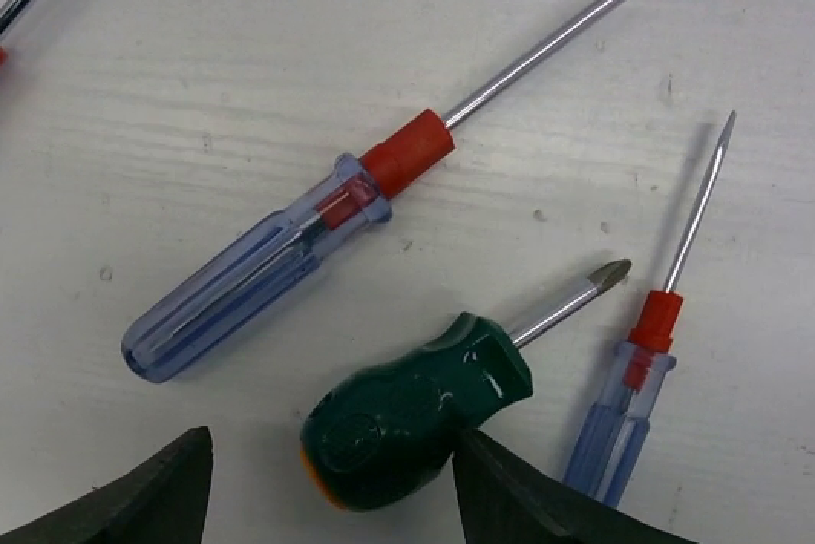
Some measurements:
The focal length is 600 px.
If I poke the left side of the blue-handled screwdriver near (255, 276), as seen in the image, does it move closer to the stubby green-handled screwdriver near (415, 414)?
yes
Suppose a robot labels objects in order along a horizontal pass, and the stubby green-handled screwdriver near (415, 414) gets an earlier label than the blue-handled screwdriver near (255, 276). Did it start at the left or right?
right
